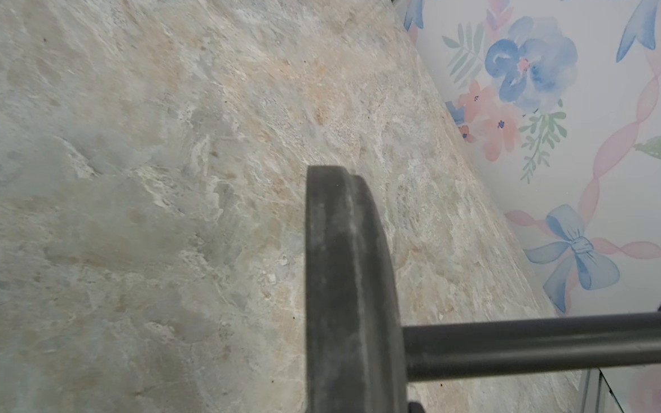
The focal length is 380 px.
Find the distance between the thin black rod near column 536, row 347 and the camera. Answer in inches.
Approx. 4.5 inches.
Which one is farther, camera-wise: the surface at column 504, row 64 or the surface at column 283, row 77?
The surface at column 504, row 64.
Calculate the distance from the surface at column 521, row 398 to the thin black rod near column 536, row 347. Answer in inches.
Approx. 13.9 inches.
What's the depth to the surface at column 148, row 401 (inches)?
Approx. 7.3 inches.
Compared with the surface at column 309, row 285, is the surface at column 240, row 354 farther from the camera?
Yes.
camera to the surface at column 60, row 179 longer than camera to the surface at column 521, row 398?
No.
